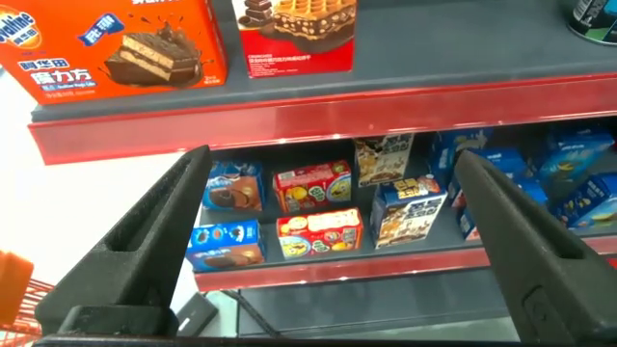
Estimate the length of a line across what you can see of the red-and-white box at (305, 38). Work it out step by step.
Actual size ≈ 9.2 cm
Edge pixels: (241, 38), (353, 38)
Apparent size = 353 - 241 = 112 px
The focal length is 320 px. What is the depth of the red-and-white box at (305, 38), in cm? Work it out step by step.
Depth = focal length * actual size / apparent size = 320 * 9.2 / 112 = 26.3 cm
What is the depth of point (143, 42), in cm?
24.7
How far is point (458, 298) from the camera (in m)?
0.917
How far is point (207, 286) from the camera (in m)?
0.613
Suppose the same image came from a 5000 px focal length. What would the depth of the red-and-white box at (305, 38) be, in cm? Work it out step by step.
Depth = focal length * actual size / apparent size = 5000 * 9.2 / 112 = 410.7 cm
